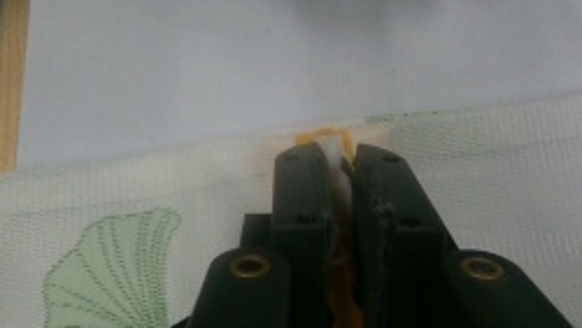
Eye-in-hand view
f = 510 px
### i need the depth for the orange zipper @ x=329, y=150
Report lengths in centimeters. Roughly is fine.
10

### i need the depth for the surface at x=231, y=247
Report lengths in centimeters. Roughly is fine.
10

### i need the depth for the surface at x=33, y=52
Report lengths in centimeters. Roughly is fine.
14

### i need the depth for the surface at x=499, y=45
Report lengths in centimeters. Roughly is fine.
14

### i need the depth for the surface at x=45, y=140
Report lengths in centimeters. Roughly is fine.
13

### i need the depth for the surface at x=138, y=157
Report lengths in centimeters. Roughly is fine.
12

